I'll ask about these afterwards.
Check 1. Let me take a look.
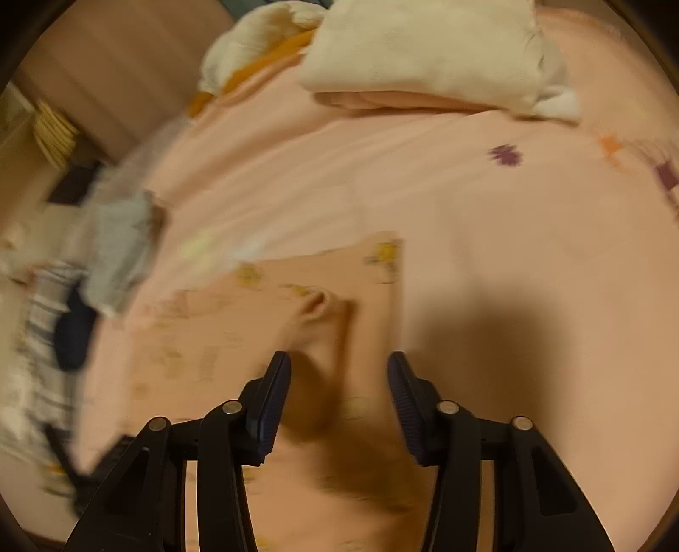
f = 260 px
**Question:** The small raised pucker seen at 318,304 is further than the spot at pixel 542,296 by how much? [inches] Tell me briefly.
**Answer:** by 1.9 inches

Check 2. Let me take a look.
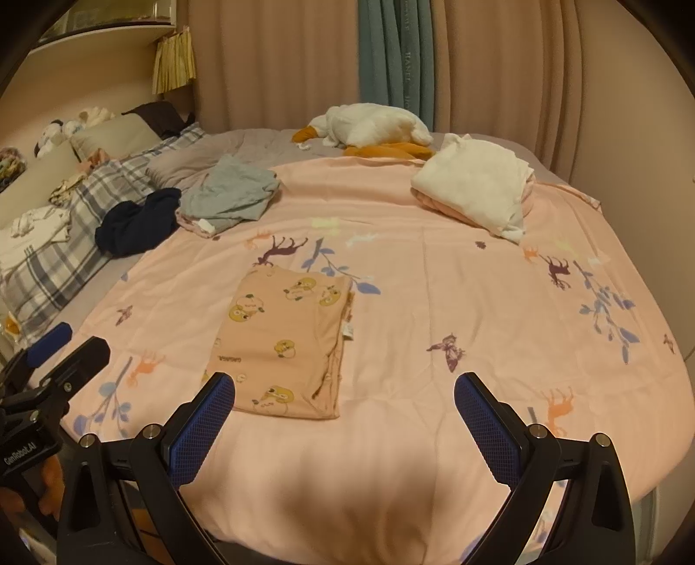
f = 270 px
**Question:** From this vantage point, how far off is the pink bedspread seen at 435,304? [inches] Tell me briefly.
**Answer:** The depth is 15.5 inches.

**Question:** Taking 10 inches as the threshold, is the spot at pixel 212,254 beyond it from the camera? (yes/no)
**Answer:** Yes.

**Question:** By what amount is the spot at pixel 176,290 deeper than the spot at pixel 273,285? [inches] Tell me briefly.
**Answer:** Around 2.4 inches, I think.

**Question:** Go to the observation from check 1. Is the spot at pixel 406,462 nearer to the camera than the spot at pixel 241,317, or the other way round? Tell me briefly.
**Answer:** Pretty sure it's the spot at pixel 406,462.

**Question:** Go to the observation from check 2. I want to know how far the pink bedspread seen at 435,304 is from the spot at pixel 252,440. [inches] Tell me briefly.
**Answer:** They're about 12.3 inches apart.

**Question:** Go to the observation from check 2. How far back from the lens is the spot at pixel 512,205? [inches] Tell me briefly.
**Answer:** Roughly 19.4 inches from the viewpoint.

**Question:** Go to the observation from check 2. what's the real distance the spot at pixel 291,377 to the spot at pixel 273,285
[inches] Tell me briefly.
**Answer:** ~6.0 inches

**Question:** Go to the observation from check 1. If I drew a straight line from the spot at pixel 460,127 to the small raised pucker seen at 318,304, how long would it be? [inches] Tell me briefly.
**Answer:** I'd say 7.5 inches.

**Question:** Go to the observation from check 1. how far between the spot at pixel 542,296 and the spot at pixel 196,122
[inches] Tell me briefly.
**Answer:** That's roughly 20.4 inches.

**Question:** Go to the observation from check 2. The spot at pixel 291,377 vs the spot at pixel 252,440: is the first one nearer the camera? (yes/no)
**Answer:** No.

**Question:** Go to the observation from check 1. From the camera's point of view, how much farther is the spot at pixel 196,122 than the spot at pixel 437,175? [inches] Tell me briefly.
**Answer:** 6.5 inches.

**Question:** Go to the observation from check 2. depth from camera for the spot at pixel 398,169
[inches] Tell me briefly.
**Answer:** It's 25.9 inches away.

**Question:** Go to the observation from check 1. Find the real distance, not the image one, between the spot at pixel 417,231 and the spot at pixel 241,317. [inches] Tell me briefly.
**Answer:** Somewhere around 5.8 inches.

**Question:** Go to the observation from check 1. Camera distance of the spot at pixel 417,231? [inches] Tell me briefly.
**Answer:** It's about 6.4 inches away.

